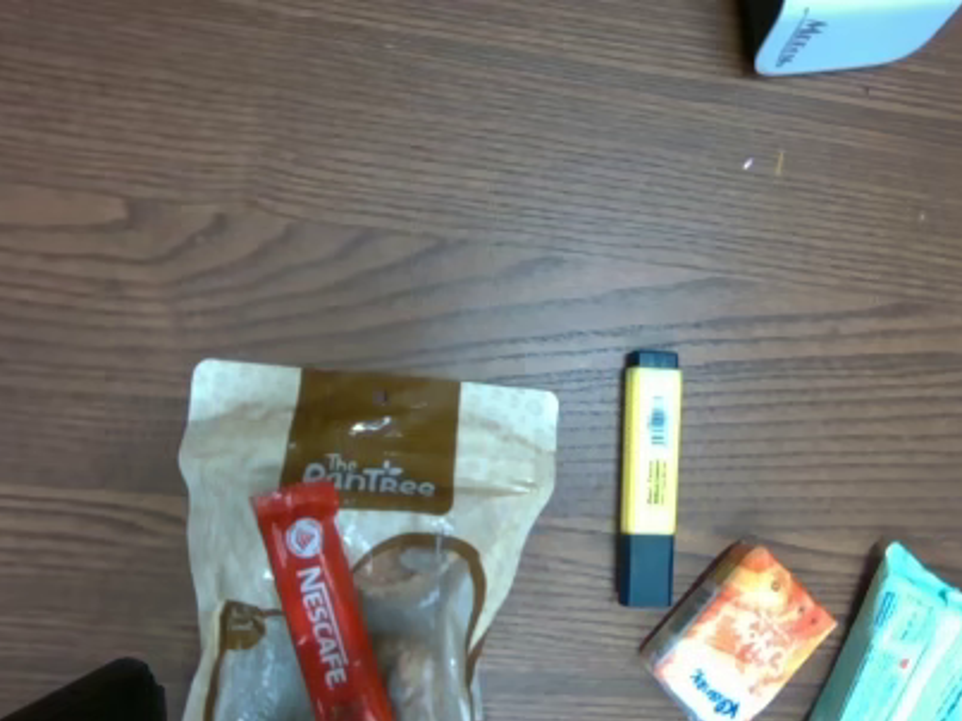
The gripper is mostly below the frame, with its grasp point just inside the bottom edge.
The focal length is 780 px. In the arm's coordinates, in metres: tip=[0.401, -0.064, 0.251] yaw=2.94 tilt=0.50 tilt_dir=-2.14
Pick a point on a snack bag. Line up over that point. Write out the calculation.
Snack bag: at (428, 450)
Where the gripper would land: (454, 516)
Gap right in the image ~ -0.011 m
Gap up in the image ~ 0.027 m
Image right, in the arm's axes = (cos(yaw), sin(yaw)) = (cos(2.94), sin(2.94)) = (-0.980, 0.200)
Image up, in the arm's axes = (-sin(yaw), cos(yaw)) = (-0.200, -0.980)
Move = gap right * image right + gap up * image up = -0.011 * (-0.980, 0.200) + 0.027 * (-0.200, -0.980) = (0.005, -0.029) m
Target = tip + move = (0.401, -0.064) + (0.005, -0.029) = (0.406, -0.093) m
Length of the move = sqrt(0.005**2 + (-0.029)**2) = 0.029 m
Lined up before the move (within 0.02 m)? 0.029 >= 0.02, so no
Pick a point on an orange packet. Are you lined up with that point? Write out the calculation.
Orange packet: at (745, 629)
Where the gripper would land: (454, 516)
Gap right in the image ~ 0.129 m
Gap up in the image ~ -0.051 m
Image right, in the arm's axes = (cos(yaw), sin(yaw)) = (cos(2.94), sin(2.94)) = (-0.980, 0.200)
Image up, in the arm's axes = (-sin(yaw), cos(yaw)) = (-0.200, -0.980)
Move = gap right * image right + gap up * image up = 0.129 * (-0.980, 0.200) + (-0.051) * (-0.200, -0.980) = (-0.116, 0.076) m
Target = tip + move = (0.401, -0.064) + (-0.116, 0.076) = (0.285, 0.012) m
Length of the move = sqrt((-0.116)**2 + 0.076**2) = 0.139 m
Lined up (within 0.02 m)? 0.139 >= 0.02, so no
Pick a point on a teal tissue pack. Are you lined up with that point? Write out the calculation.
Teal tissue pack: at (927, 652)
Where the gripper would land: (454, 516)
Gap right in the image ~ 0.220 m
Gap up in the image ~ -0.066 m
Image right, in the arm's axes = (cos(yaw), sin(yaw)) = (cos(2.94), sin(2.94)) = (-0.980, 0.200)
Image up, in the arm's axes = (-sin(yaw), cos(yaw)) = (-0.200, -0.980)
Move = gap right * image right + gap up * image up = 0.220 * (-0.980, 0.200) + (-0.066) * (-0.200, -0.980) = (-0.202, 0.109) m
Target = tip + move = (0.401, -0.064) + (-0.202, 0.109) = (0.199, 0.045) m
Length of the move = sqrt((-0.202)**2 + 0.109**2) = 0.230 m
Lined up (within 0.02 m)? 0.230 >= 0.02, so no
